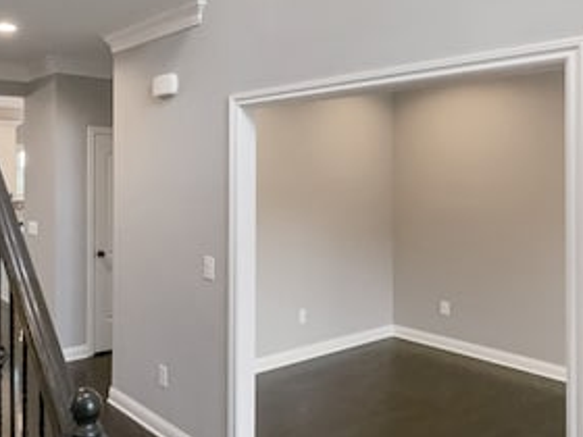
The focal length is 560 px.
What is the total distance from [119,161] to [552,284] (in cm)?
376

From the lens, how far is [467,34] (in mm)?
2151

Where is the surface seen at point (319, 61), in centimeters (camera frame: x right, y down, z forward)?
(11, -73, 260)

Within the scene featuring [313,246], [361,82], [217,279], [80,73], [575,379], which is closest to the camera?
[575,379]

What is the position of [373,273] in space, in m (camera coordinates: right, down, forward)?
(0.73, 0.49, 6.20)

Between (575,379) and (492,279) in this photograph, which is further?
(492,279)

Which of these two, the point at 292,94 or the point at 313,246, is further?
the point at 313,246

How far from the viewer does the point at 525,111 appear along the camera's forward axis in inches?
211

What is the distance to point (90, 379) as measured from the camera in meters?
4.59

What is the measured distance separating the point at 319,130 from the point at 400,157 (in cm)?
115

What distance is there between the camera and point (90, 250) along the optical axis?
4.98 m

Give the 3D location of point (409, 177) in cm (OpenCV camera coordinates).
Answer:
(110, -47, 617)

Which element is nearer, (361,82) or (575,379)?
(575,379)

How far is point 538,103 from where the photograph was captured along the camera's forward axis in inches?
208

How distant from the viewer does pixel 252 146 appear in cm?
315

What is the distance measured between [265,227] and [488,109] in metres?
2.28

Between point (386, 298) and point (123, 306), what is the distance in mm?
3178

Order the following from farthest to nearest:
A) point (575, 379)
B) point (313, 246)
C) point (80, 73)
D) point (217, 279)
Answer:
point (313, 246), point (80, 73), point (217, 279), point (575, 379)

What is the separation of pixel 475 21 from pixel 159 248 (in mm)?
2308

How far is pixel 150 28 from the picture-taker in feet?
11.1

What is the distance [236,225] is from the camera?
3.13m

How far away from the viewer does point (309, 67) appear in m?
2.65

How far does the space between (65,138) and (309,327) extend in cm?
284
